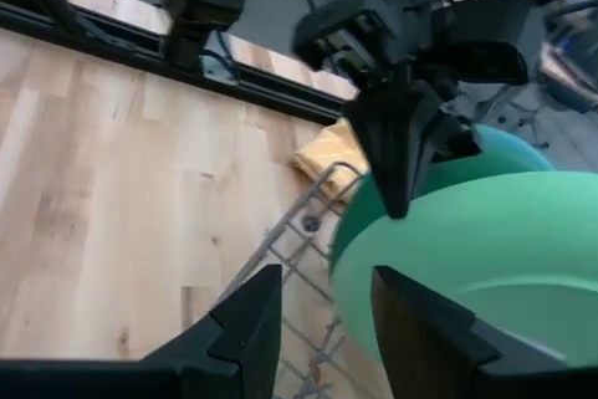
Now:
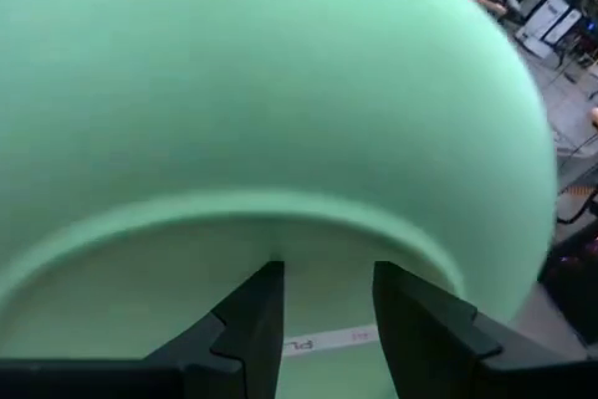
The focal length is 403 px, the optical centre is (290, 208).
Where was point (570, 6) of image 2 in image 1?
out of view
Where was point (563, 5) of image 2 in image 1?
out of view
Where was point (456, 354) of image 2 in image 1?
on the gripper
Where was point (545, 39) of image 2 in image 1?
out of view
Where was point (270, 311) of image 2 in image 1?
on the gripper
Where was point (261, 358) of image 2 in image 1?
on the gripper
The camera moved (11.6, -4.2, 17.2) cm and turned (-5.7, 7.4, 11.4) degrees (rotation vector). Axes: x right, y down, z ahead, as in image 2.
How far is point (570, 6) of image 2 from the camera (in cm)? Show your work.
Match in image 1: out of view, so can't triangulate
Estimated depth ≈ 435.4 cm
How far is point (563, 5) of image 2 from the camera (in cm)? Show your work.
Match in image 1: out of view, so can't triangulate
Estimated depth ≈ 438.5 cm
